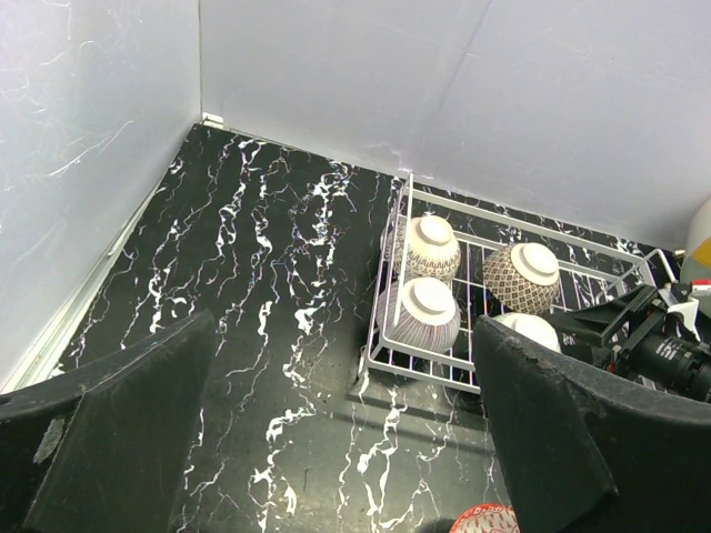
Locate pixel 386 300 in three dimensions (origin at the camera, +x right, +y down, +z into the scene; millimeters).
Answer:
(47, 37, 526)

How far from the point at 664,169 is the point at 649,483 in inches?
35.09

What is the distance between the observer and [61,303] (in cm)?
51.4

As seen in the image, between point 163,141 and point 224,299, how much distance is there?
28.8cm

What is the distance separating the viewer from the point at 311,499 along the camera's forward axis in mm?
451

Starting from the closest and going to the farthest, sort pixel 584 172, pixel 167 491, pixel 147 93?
pixel 167 491 → pixel 147 93 → pixel 584 172

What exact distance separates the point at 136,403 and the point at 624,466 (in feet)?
0.306

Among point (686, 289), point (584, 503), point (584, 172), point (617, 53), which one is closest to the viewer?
point (584, 503)

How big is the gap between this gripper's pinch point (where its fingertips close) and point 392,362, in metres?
0.433

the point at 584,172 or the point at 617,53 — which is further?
the point at 584,172

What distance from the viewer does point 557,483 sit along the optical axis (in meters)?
0.088

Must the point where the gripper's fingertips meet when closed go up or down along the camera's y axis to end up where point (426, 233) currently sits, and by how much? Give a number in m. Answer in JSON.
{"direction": "up", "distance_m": 0.067}

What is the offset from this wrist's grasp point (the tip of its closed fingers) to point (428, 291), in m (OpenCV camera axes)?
(0.099, 0.007, 0.374)

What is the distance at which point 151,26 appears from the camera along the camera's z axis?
0.543 m

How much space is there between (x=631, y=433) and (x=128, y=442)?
0.308 ft

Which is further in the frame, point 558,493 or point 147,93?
point 147,93

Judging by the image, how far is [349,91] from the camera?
72.6 centimetres

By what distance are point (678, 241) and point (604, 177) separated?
0.245 m

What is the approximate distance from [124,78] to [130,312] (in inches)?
11.09

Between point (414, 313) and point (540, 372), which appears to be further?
point (414, 313)

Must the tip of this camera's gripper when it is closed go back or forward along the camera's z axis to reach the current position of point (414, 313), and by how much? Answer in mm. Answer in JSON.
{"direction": "forward", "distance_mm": 365}

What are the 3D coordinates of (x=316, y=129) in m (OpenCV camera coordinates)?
(-0.056, -0.253, 0.783)

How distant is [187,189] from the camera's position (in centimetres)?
66.6

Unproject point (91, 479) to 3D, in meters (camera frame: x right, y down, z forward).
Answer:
(-0.047, 0.038, 0.078)

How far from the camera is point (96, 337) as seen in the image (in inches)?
19.57

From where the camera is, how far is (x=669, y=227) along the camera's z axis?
2.774 ft

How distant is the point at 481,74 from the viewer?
680 millimetres
